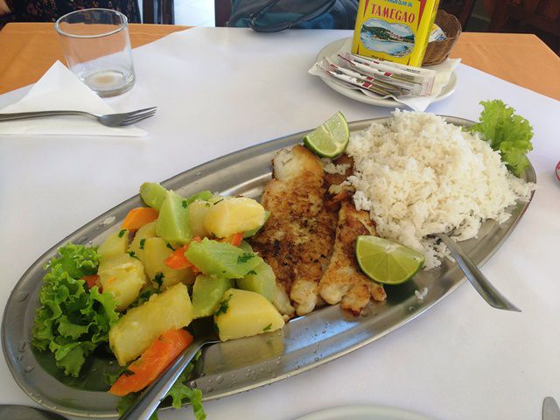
What's the end-to-end length of the small white plate at pixel column 363, row 97 (m)? 0.159 m
Not the length, the width: how wide is the breaded fish fillet at pixel column 297, row 229 (m)? 0.070 m
Planning a pinch grasp on the drinking glass at pixel column 98, row 49: how wide is it (m)? 0.079 m
Can you estimate how far the green lettuce garnish at pixel column 73, row 309 is from the carrot slice at pixel column 151, row 362 (m)? 0.074 m
